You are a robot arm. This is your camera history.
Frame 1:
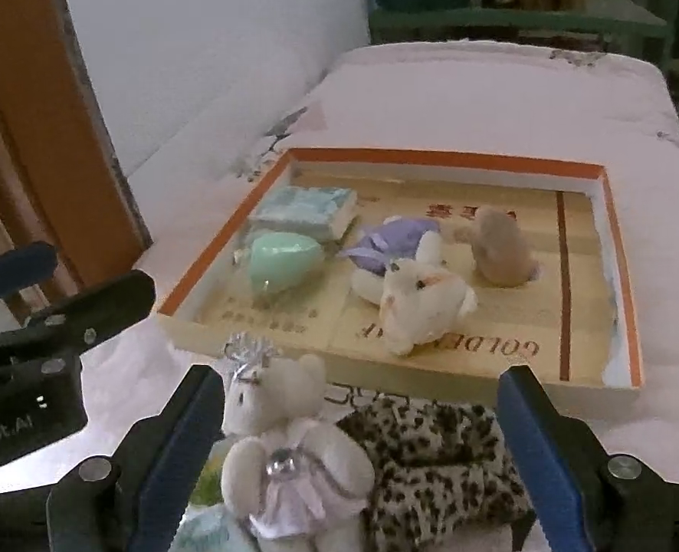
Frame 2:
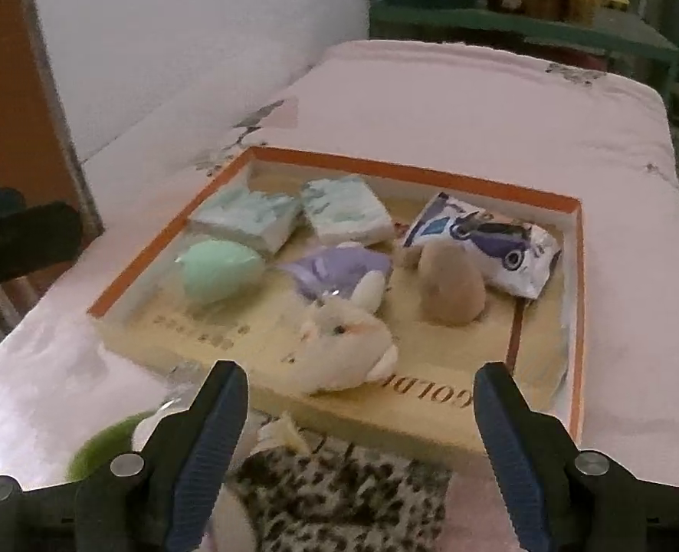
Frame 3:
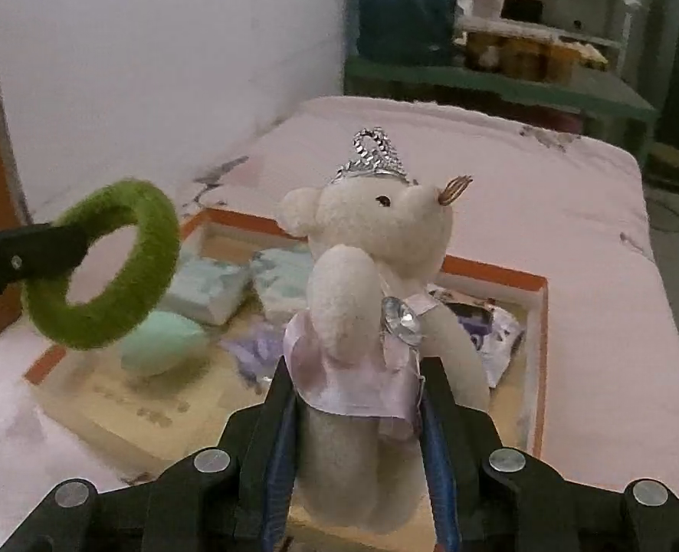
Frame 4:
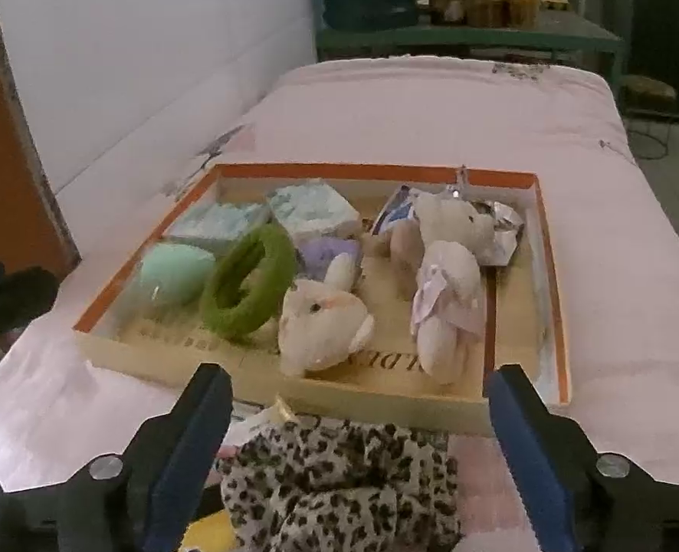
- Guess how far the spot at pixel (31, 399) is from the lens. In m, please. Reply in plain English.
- Its depth is about 0.272 m.
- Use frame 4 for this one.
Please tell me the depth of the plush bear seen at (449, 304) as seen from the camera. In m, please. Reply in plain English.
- Approximately 0.229 m.
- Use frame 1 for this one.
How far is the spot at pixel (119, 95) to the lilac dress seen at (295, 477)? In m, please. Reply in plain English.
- roughly 0.346 m
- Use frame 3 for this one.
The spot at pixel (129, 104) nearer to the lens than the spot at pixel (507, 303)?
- no
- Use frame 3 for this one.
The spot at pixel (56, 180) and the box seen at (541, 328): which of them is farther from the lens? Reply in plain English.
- The spot at pixel (56, 180) is deeper.
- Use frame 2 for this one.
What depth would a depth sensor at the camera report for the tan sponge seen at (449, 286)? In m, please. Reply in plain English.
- Close to 0.278 m.
